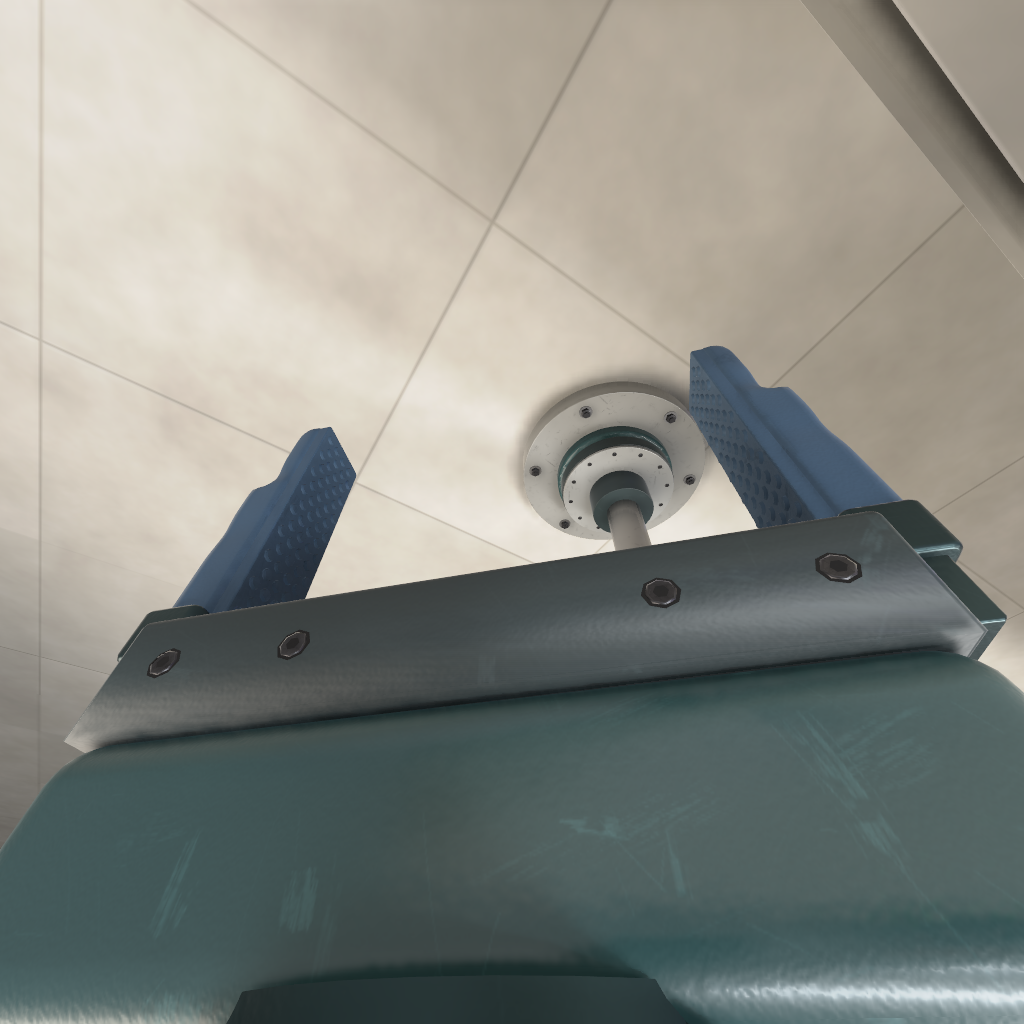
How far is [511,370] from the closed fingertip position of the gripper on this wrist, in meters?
0.792

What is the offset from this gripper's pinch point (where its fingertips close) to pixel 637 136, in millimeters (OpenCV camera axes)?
(181, -507, 530)

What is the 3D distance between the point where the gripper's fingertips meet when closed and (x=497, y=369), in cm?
79.2

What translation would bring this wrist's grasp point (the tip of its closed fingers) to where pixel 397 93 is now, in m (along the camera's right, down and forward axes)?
(-0.155, -0.542, 0.500)

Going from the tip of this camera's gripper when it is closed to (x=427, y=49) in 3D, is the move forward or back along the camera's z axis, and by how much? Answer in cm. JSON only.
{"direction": "forward", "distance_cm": 47.2}

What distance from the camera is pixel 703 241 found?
30.15 inches

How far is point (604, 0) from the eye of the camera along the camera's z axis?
0.594m

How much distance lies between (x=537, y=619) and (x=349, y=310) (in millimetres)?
903

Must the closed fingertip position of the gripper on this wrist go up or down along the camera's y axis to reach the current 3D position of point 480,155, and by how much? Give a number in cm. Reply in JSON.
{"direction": "up", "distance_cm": 49.1}

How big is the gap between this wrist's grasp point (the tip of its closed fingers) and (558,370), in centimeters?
79.8

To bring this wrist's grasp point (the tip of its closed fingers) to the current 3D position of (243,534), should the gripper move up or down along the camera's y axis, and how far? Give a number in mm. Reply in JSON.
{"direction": "down", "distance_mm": 35}

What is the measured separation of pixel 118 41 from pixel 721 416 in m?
0.954

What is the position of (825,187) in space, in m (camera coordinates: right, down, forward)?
(0.474, -0.491, 0.720)

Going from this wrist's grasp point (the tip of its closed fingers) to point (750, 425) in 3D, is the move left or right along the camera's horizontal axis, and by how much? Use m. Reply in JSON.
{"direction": "right", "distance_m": 0.053}

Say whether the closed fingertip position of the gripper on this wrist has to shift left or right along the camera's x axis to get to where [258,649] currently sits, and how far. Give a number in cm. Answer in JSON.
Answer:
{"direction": "left", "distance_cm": 3.5}

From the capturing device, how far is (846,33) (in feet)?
0.306

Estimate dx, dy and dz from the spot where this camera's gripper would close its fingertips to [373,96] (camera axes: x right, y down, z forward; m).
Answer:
(-0.189, -0.540, 0.502)

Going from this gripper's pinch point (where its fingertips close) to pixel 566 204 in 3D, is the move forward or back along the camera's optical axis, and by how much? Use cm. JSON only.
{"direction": "forward", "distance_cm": 58.3}

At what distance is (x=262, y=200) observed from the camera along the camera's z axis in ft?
2.392

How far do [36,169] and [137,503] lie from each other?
659 mm
